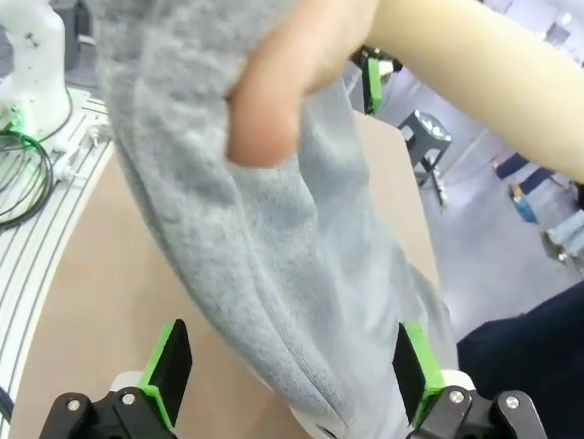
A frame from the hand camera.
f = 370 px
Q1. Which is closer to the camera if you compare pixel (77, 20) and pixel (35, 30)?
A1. pixel (35, 30)

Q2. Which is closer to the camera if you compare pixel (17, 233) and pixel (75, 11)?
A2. pixel (17, 233)

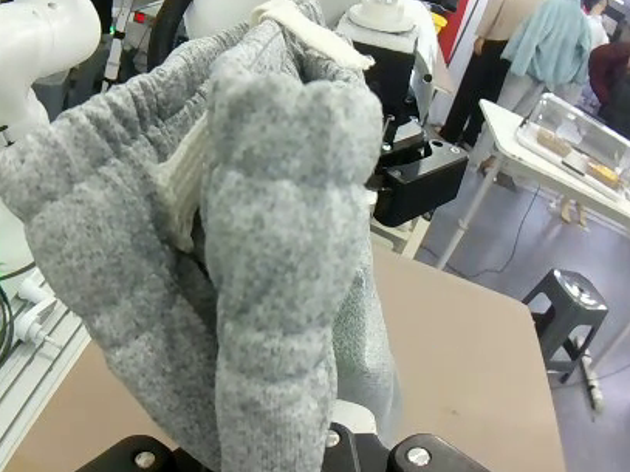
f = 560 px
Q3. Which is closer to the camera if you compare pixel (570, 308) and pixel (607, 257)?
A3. pixel (570, 308)

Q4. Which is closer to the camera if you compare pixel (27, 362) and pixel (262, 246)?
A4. pixel (262, 246)

